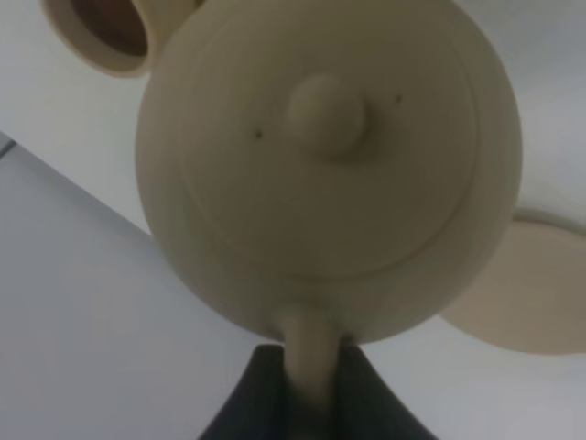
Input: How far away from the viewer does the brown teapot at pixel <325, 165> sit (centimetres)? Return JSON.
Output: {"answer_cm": 10.7}
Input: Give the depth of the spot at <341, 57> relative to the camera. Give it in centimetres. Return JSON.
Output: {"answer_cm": 10.6}
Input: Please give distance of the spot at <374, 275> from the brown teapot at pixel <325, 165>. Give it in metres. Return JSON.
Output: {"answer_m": 0.024}
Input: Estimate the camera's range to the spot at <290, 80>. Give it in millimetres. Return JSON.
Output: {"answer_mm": 106}
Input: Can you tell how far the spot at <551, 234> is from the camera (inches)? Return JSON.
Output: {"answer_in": 10.2}
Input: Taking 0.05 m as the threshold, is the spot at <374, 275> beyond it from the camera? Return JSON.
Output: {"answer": true}
